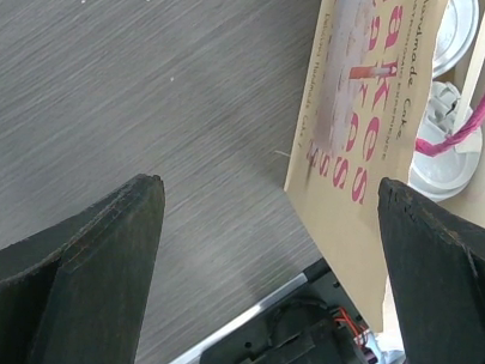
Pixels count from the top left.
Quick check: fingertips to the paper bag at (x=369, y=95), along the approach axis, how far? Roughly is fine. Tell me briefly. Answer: The axial distance from the jaws to the paper bag at (x=369, y=95) is 9 centimetres.
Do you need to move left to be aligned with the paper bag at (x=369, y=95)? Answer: No
